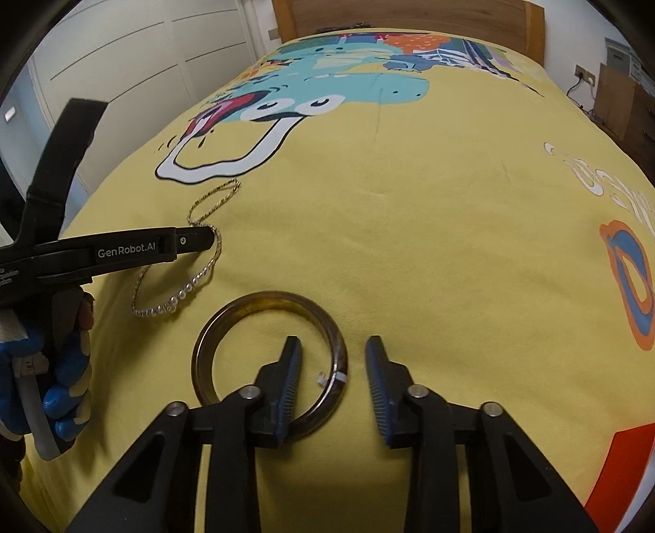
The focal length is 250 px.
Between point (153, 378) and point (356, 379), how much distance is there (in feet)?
0.381

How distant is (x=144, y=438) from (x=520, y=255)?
18.1 centimetres

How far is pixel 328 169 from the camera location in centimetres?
17.5

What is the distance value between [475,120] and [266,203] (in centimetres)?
25.6

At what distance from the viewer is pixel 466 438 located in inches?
2.40

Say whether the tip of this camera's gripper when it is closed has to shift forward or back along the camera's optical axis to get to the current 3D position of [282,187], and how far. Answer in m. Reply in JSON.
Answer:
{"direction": "forward", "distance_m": 0.045}

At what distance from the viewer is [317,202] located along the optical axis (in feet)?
0.513

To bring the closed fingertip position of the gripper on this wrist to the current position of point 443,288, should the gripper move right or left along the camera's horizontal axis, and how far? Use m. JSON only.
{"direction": "right", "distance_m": 0.051}

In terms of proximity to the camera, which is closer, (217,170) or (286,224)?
(286,224)

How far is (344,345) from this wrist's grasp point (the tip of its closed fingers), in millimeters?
28

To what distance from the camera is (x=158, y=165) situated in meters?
0.298

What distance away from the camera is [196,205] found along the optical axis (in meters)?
0.190

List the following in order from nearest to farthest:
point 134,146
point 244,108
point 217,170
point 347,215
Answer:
point 347,215
point 217,170
point 244,108
point 134,146

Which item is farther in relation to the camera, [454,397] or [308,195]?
[308,195]

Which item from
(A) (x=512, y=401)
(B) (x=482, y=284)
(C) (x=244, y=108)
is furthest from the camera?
(C) (x=244, y=108)

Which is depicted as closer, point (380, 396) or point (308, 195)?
point (380, 396)

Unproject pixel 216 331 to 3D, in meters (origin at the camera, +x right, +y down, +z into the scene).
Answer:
(-0.060, 0.026, 0.118)

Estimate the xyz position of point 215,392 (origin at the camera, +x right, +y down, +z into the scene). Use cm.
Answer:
(-5.6, 5.4, 10.3)

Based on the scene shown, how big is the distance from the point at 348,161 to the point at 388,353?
14.3 cm

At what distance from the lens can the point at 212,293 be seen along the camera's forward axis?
134mm

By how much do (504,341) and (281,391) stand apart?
3.74 inches

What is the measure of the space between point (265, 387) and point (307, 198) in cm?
12.2

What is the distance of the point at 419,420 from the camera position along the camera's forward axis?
2.60 inches

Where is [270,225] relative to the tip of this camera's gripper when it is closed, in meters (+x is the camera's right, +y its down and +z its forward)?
(-0.041, -0.071, 0.025)

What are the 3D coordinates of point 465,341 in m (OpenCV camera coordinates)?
(0.057, 0.027, 0.096)

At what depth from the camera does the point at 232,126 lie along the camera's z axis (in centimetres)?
28.6

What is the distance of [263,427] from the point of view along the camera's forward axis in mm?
64
